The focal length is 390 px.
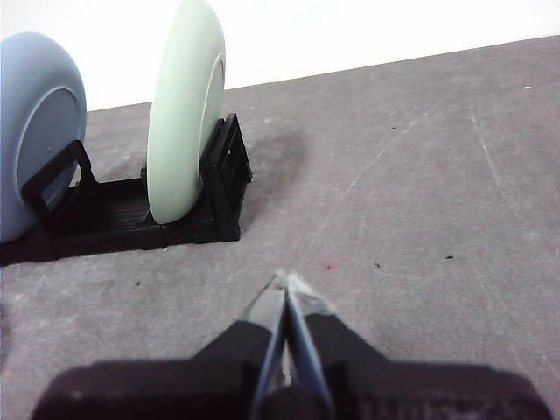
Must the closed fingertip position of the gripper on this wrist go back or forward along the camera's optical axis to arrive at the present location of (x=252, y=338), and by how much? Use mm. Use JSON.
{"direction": "back", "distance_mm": 46}

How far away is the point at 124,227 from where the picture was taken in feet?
1.29

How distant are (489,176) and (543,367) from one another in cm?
20.2

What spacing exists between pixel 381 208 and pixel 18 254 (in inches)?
13.75

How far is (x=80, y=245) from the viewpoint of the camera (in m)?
0.38

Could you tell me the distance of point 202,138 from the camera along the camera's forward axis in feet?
1.05

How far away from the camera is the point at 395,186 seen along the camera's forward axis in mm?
388

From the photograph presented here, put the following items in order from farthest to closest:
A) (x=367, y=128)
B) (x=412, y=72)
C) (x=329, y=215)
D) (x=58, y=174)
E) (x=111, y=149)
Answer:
(x=412, y=72), (x=111, y=149), (x=367, y=128), (x=58, y=174), (x=329, y=215)

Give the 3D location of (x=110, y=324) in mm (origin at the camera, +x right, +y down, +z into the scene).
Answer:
(-134, 88, 301)

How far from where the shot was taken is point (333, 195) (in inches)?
15.51

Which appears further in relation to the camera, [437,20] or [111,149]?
[437,20]

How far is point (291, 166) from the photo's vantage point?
461 millimetres

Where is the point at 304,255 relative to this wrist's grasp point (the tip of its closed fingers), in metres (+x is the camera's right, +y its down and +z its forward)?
(0.014, 0.013, 0.195)

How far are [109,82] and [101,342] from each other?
2.053 feet

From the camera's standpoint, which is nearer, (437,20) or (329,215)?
(329,215)

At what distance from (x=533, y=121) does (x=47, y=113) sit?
50.0cm

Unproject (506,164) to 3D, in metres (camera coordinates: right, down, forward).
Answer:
(0.212, -0.042, 0.384)

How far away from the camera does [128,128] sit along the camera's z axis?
2.203 feet

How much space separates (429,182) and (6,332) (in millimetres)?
386

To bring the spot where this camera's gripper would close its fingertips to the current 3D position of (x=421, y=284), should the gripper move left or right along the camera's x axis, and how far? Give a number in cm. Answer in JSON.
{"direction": "right", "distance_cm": 9.5}

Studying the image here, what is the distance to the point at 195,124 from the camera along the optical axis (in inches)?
11.45

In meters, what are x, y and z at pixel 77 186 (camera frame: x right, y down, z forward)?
(-0.237, -0.025, 0.448)

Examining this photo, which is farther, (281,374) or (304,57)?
(304,57)

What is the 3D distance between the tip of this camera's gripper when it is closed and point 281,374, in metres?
0.11

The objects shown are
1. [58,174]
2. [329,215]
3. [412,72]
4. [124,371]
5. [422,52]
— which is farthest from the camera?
[422,52]

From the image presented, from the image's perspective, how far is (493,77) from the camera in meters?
0.57

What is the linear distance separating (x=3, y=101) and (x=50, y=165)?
9.6 cm
